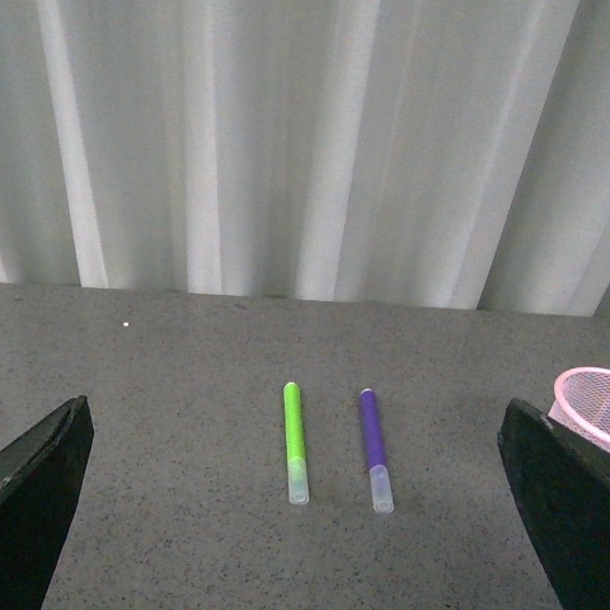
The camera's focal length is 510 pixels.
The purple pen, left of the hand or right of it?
right
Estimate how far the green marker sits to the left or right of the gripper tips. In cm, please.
right by 3.5
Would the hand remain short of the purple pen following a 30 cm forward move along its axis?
no
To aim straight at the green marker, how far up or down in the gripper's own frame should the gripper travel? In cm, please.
down by 25.2
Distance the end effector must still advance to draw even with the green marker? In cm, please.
26.0
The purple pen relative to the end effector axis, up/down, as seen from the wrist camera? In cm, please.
down by 25.5
